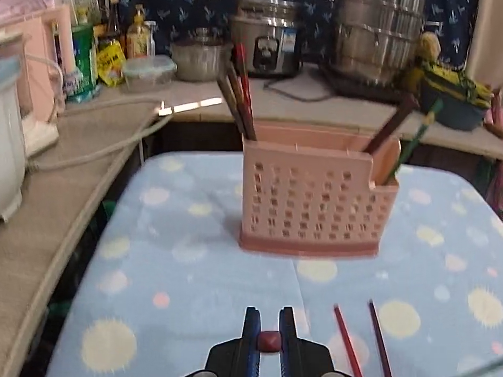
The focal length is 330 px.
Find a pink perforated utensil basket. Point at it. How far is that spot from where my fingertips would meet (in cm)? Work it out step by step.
Where the fingertips would meet: at (268, 315), depth ≈ 13.1 cm
Pink perforated utensil basket: at (311, 196), depth ≈ 36.0 cm
Ahead = object depth - fingertip depth = 36.0 - 13.1 = 22.9 cm
Right of the fingertips ≈ 4.7 cm
Down from the fingertips ≈ -7.2 cm
Straight-line distance = √(ahead² + right² + down²) = √(22.9² + 4.7² + (-7.2)²) = 24.5 cm
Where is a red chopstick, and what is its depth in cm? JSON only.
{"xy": [346, 338], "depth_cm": 32.1}
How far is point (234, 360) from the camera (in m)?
0.087
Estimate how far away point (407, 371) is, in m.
0.292
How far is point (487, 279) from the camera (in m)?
0.397
